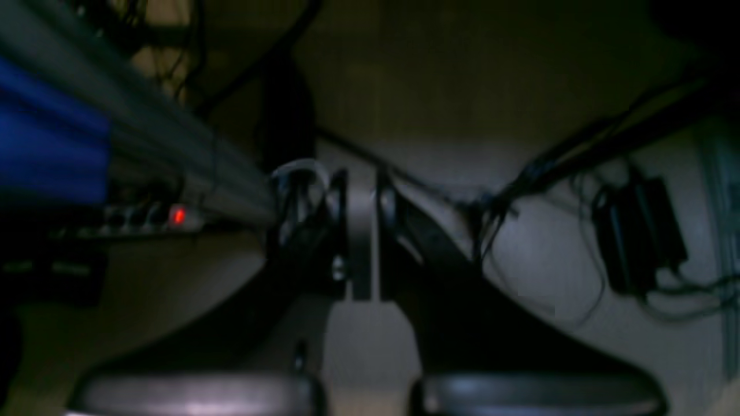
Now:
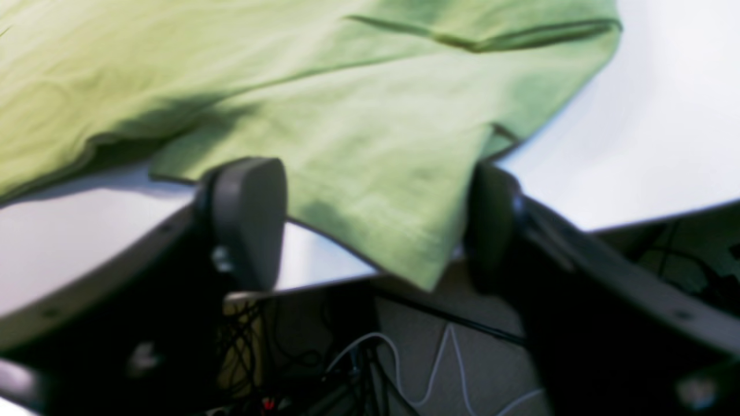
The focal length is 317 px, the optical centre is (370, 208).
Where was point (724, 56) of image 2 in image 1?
out of view
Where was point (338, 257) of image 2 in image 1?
out of view
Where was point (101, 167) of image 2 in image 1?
out of view
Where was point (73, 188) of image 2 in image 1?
out of view
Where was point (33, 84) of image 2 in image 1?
out of view
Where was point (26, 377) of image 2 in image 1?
out of view
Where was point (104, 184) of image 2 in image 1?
out of view
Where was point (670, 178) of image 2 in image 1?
out of view
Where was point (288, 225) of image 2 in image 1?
out of view
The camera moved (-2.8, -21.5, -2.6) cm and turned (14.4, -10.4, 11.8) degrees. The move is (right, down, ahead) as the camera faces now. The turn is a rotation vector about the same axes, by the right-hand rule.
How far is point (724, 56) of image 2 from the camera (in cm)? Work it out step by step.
Same point in image 1: out of view, so can't triangulate
Estimated depth ≈ 13.6 cm
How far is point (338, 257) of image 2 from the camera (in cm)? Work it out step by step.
Same point in image 1: out of view, so can't triangulate
Estimated depth ≈ 12.8 cm
